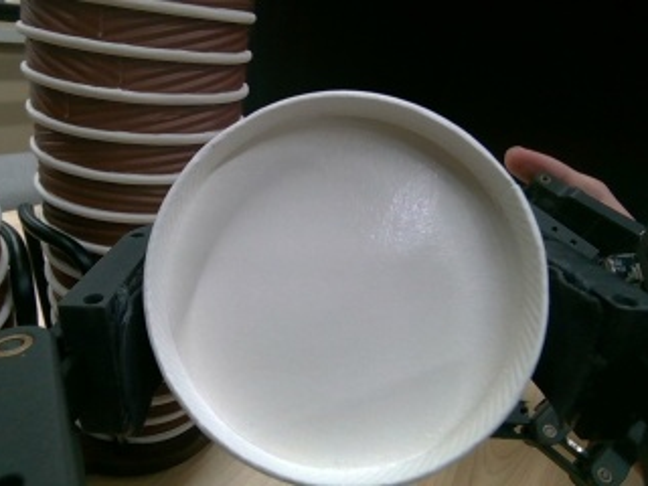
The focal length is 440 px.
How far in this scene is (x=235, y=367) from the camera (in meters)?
0.083

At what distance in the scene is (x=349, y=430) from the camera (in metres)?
0.080

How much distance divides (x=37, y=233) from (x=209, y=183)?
0.124 metres

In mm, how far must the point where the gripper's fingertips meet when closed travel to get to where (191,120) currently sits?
84

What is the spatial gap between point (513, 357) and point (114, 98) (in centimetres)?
13.9

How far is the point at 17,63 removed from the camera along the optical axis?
1.282 metres

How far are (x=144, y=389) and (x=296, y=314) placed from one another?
0.032 m

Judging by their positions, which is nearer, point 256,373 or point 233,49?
point 256,373

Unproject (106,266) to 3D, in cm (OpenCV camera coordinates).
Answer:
(-4.2, 0.4, 8.1)

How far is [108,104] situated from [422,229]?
118 mm

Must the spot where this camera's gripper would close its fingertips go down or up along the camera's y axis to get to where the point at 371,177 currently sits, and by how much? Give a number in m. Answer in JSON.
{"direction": "up", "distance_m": 0.020}

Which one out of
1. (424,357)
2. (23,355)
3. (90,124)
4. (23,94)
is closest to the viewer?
(23,355)

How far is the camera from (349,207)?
0.088 meters

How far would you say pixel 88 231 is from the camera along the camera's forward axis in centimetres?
16.5

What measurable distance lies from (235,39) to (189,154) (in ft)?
0.153

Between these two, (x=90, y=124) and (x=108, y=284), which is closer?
(x=108, y=284)

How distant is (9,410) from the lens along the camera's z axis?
5.4 centimetres

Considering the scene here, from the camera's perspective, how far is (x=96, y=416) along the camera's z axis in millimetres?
74

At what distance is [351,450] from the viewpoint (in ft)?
0.258

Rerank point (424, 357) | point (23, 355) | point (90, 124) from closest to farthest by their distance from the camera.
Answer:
point (23, 355), point (424, 357), point (90, 124)

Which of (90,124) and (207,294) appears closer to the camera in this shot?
(207,294)

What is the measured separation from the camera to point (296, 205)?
0.087 meters

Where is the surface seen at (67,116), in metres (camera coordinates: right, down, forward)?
(-0.090, -0.045, 0.147)

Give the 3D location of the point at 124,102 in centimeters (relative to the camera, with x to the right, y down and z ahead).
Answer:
(-6.9, -4.8, 14.5)

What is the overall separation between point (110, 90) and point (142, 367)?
103 mm

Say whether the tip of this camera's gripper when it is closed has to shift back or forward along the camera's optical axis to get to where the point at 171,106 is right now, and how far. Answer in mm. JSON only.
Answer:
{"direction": "forward", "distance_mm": 38}

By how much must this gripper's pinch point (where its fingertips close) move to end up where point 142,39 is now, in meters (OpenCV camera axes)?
(-0.059, -0.074, 0.024)
